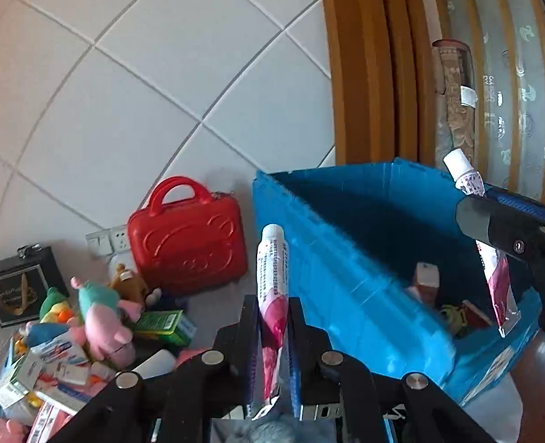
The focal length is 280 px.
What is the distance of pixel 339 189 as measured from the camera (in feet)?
2.247

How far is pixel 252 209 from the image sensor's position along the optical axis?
0.913m

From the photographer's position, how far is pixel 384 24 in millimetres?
728

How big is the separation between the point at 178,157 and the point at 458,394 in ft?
2.647

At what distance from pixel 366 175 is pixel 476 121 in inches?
38.56

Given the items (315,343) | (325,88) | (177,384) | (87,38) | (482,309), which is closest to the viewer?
(177,384)

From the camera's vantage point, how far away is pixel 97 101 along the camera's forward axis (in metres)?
0.606

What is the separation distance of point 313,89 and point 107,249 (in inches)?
33.24

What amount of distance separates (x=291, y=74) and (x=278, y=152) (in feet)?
0.886

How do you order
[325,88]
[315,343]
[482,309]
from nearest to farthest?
1. [315,343]
2. [482,309]
3. [325,88]

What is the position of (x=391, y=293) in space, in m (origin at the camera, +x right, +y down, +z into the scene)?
(0.087, 0.052, 0.184)

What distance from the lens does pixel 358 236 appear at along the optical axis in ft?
2.408

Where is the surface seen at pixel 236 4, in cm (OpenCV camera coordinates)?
(-10.9, -68.4, 67.0)

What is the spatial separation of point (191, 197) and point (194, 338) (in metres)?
0.389

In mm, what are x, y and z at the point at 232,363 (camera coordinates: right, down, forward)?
(-12, 44, 78)

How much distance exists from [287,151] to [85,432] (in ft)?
2.989

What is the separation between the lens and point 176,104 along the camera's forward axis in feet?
2.327

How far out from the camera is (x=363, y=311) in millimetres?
199

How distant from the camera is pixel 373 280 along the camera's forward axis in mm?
205

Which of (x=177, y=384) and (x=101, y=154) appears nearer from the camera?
(x=177, y=384)

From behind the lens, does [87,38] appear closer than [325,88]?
Yes

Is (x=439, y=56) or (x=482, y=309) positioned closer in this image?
(x=482, y=309)

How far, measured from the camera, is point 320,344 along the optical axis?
0.086m
